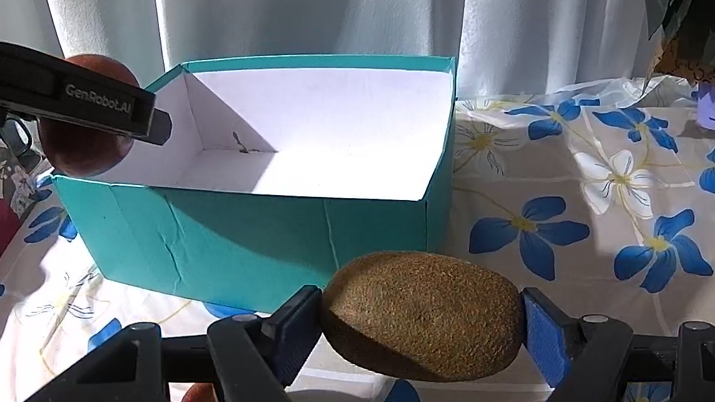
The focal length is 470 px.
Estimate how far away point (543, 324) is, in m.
0.112
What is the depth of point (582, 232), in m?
0.370
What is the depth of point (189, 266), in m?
0.290
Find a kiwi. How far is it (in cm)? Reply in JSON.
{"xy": [422, 318], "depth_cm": 12.3}
